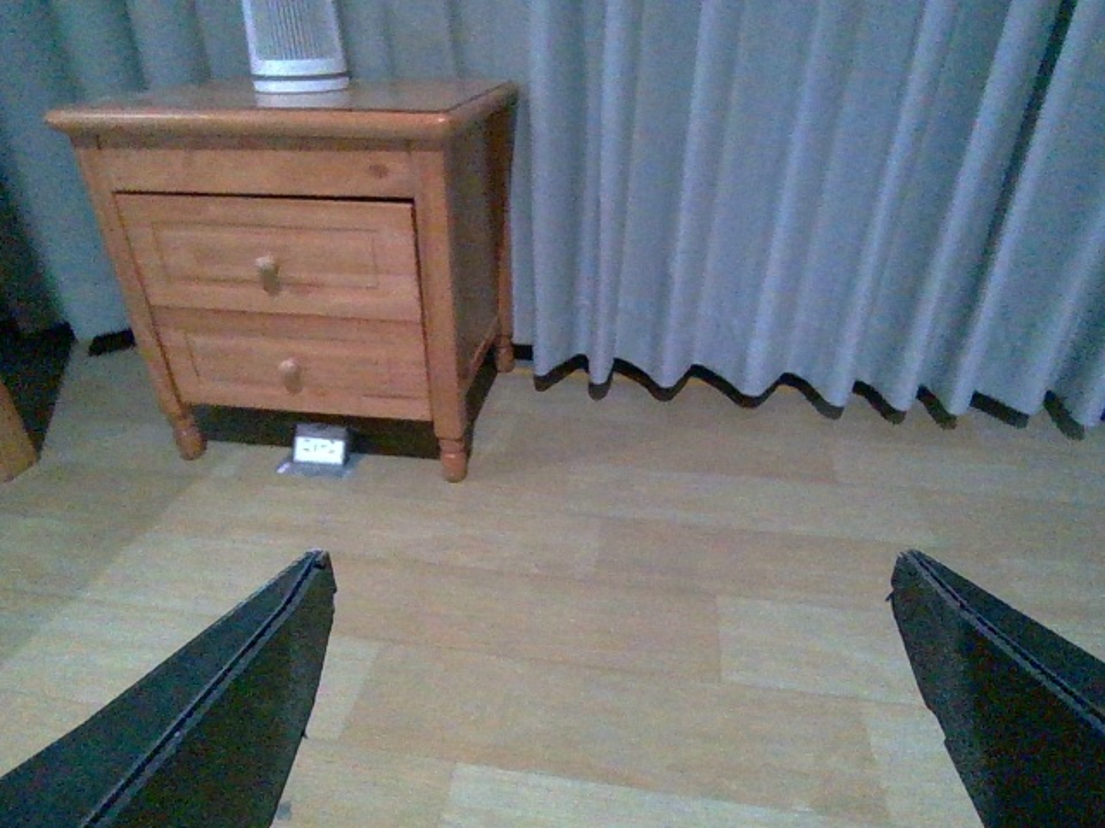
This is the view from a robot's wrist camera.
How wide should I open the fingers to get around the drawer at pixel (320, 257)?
about 13.4 cm
